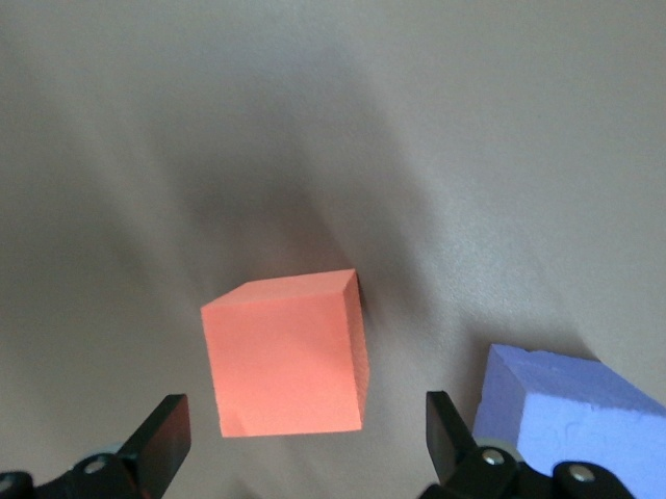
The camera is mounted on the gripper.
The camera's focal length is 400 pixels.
If you stretched a string from pixel (125, 94) straight to pixel (327, 300), how long would it be?
a) 41 cm
b) 27 cm
c) 17 cm
c
Which is nearer to the camera, would you say: pixel (98, 226) or pixel (327, 300)?
a) pixel (327, 300)
b) pixel (98, 226)
a
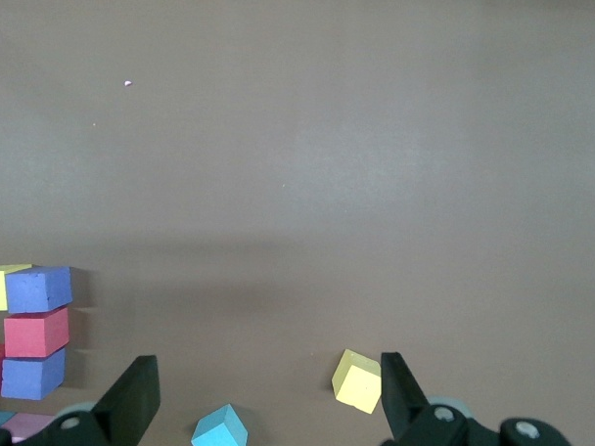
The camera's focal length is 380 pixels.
If you stretched a string from pixel (324, 270) straight to pixel (452, 142), how long would it be?
a) 15 cm
b) 57 cm
c) 113 cm
d) 29 cm
d
